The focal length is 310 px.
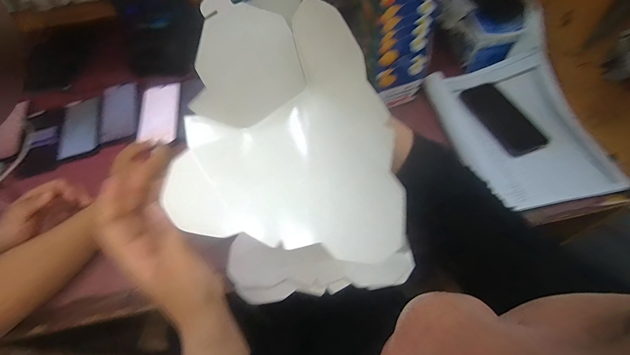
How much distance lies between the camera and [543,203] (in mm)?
464

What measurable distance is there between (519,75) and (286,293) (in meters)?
0.565

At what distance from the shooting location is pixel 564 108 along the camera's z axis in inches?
21.55

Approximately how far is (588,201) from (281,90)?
0.483 meters

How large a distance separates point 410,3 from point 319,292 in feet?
1.374

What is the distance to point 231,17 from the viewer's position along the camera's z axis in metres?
0.269

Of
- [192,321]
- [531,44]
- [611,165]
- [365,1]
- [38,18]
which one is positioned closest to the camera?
[192,321]

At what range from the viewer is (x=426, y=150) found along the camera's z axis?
38.5 centimetres

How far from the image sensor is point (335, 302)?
1.556 feet

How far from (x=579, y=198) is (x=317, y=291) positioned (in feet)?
1.364

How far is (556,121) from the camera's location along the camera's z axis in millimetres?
530

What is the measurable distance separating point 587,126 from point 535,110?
0.082m

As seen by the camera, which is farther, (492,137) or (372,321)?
(492,137)

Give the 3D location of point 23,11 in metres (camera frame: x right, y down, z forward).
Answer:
(-0.658, -0.374, 0.691)

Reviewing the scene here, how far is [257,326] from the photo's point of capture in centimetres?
44.4

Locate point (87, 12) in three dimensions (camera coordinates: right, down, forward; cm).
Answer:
(-54.4, -39.5, 73.3)

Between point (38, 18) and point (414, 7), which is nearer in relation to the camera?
point (414, 7)

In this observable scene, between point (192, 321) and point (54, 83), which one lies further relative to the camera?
point (54, 83)

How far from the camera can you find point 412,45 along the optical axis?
0.495 metres

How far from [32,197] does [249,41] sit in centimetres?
41.1

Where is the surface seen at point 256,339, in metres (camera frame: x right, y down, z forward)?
(-0.083, 0.231, 0.437)

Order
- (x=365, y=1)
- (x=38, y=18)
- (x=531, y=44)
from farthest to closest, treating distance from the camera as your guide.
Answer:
(x=38, y=18)
(x=531, y=44)
(x=365, y=1)

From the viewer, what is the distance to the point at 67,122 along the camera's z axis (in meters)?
0.630
